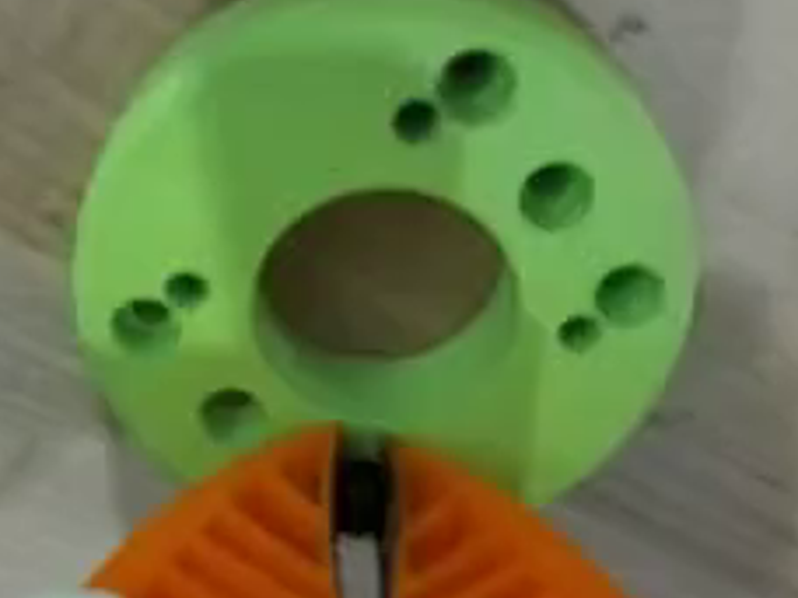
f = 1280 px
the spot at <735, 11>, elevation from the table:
0 inches
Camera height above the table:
7 inches
